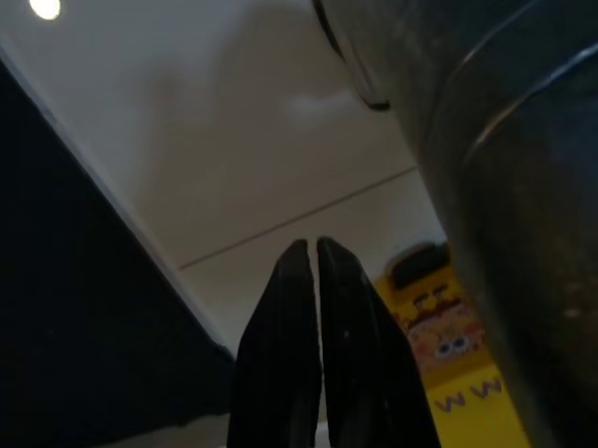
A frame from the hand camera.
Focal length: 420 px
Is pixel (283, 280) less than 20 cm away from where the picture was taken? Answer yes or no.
yes
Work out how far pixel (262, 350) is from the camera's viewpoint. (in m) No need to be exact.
about 0.07 m
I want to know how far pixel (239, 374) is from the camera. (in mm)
about 75 mm
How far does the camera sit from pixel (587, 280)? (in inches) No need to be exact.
about 4 in
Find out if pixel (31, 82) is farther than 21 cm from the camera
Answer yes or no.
yes
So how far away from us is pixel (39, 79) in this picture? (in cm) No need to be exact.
about 50 cm
